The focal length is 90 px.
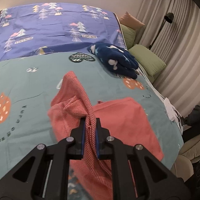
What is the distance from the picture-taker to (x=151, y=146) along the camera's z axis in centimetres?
22.9

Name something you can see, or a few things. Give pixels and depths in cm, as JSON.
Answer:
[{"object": "red garment", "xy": [124, 123], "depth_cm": 26.4}, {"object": "bed", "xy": [32, 86], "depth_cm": 24.2}]

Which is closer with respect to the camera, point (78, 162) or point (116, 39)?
point (78, 162)

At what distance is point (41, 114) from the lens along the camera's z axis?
0.666ft

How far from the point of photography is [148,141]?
235 mm

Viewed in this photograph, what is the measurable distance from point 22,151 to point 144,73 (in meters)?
1.166

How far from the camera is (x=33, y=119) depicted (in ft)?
0.614

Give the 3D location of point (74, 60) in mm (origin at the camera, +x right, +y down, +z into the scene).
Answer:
(-116, -184, 400)

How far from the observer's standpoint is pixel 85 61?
0.423 meters

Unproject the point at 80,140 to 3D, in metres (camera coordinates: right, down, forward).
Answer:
(-0.016, 0.035, 0.075)

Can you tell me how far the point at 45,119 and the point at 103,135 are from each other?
0.176m

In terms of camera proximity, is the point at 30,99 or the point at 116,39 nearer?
the point at 30,99

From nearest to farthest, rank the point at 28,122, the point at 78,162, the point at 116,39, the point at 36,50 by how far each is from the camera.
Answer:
the point at 78,162
the point at 28,122
the point at 36,50
the point at 116,39

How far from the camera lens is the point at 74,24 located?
66.8 centimetres

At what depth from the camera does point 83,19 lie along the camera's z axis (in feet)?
2.370

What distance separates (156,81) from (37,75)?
1.445 metres

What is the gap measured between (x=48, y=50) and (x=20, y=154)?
60.4 cm

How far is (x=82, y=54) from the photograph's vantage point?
476mm
